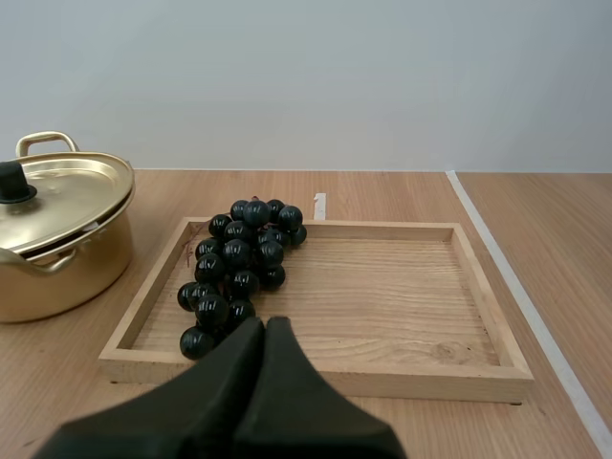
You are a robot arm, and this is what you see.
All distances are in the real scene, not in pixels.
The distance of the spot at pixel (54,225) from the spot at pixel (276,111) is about 10 inches.
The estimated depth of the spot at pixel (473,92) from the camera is 16 inches.
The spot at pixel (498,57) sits 15 inches from the camera.
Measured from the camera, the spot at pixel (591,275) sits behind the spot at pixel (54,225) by 2 inches.
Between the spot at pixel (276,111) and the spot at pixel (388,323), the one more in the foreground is the spot at pixel (388,323).
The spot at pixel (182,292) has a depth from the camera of 10 inches.
